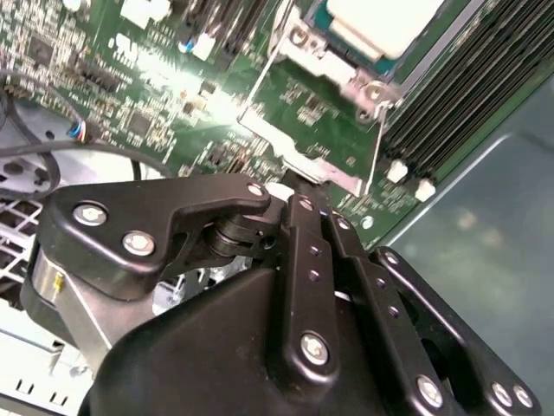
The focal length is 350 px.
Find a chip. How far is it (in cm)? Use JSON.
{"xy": [139, 125], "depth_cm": 19.3}
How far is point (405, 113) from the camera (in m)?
0.180
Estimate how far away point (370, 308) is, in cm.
8.4
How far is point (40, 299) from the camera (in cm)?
7.7
